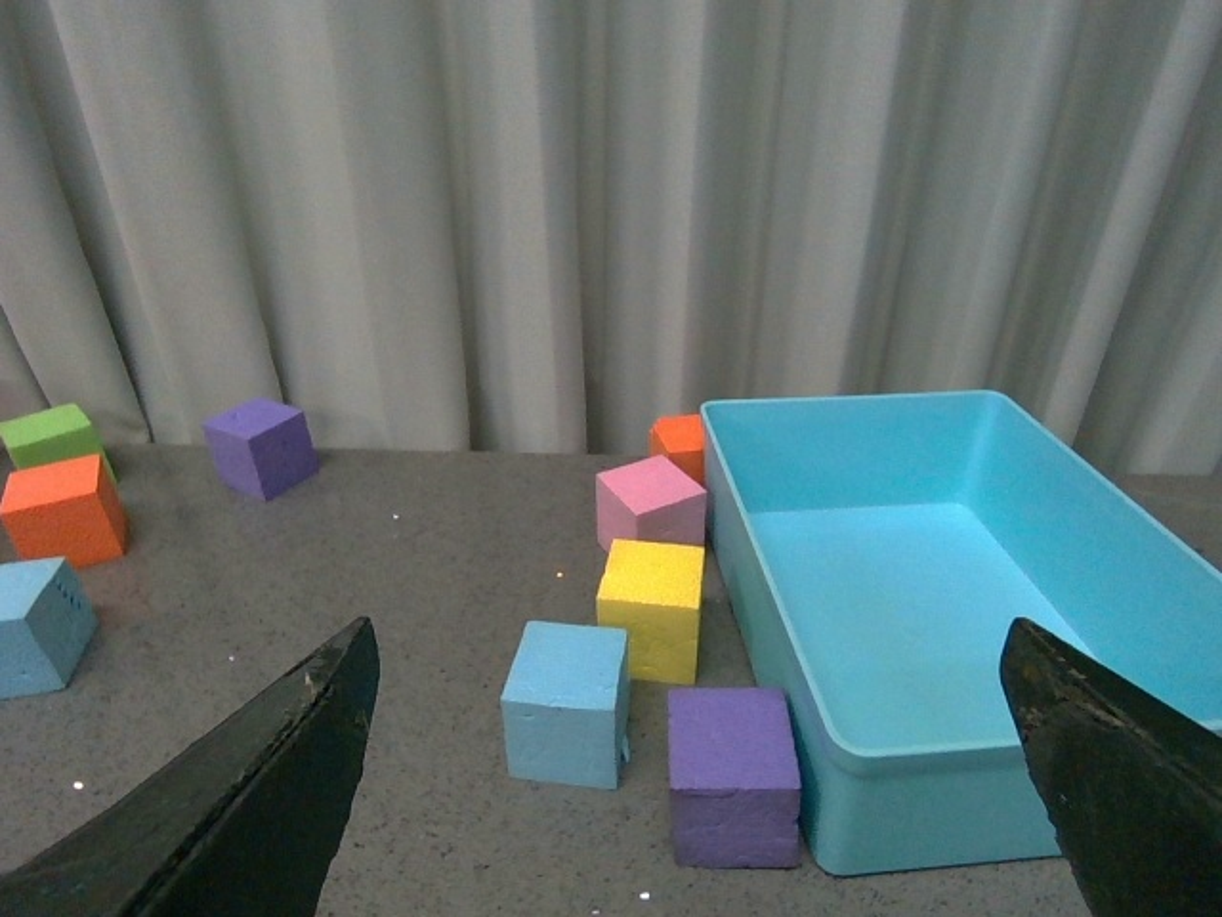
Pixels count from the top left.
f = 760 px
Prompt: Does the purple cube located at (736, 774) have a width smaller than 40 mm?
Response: nope

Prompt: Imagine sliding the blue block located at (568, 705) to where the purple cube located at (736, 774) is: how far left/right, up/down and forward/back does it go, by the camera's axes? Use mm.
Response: 77 right, then 19 down, then 38 back

